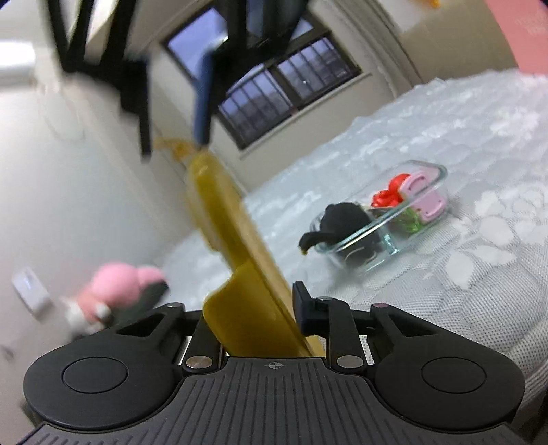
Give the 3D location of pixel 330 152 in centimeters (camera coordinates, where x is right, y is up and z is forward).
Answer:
(24.4, 31.5, 106.6)

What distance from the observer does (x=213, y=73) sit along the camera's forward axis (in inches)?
4.04

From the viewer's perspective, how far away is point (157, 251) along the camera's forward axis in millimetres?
1548

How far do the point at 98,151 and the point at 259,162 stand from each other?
1.419 meters

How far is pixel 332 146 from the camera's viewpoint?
1.188 metres

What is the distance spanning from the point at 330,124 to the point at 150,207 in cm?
165.6

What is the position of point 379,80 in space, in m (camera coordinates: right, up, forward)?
(0.951, 1.305, 1.908)

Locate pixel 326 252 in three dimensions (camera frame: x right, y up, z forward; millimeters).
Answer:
(60, -30, 286)

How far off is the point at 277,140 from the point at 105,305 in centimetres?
194.2

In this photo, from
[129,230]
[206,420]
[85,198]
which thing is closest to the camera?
[206,420]

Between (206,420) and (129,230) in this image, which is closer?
(206,420)

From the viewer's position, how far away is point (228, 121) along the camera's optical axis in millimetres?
2313

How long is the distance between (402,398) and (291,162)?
7.696 feet

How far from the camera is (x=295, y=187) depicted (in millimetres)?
933

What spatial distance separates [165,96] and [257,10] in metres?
2.584

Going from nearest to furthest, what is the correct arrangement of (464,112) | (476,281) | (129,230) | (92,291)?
(476,281), (464,112), (92,291), (129,230)

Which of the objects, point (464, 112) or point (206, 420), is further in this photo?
point (464, 112)

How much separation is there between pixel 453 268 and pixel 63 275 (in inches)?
54.26

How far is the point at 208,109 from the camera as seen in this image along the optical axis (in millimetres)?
115

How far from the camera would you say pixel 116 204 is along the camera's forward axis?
141.4 cm

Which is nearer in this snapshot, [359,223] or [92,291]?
[359,223]

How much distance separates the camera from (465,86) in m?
0.618

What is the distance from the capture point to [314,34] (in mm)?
1878
